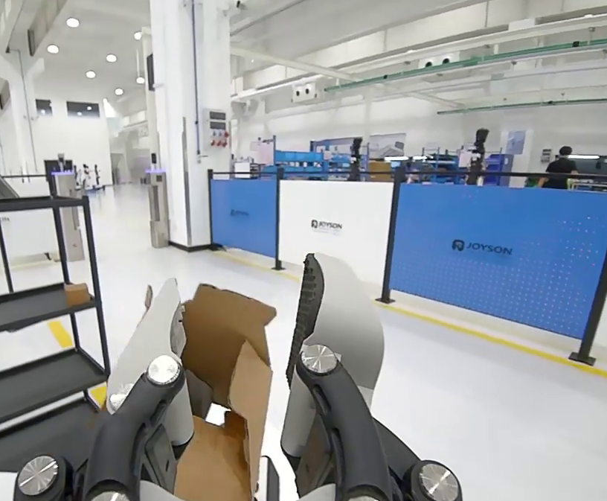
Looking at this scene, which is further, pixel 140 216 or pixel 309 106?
pixel 309 106

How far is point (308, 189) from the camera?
3849 millimetres

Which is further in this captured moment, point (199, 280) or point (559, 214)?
point (199, 280)

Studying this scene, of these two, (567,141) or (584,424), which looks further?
(567,141)

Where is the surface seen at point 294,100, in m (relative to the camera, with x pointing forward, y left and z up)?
(6.081, 0.233, 2.401)

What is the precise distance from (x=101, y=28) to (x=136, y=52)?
58.0 centimetres

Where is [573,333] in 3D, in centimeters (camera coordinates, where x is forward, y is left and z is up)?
(259.5, -182.0, -58.4)

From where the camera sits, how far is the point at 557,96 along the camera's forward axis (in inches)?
200.75

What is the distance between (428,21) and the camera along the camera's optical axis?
18.838ft

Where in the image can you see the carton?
(224, 371)

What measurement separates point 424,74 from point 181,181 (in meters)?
4.105

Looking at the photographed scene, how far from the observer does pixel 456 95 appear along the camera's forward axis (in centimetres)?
574.0

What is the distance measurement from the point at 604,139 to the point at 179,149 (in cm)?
524.9

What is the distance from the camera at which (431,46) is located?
5804mm

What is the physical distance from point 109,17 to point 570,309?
22.467 ft

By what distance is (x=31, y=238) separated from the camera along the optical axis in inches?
142.30

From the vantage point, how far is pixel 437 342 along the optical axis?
259.8 centimetres

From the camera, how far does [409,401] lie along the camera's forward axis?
190.5 cm
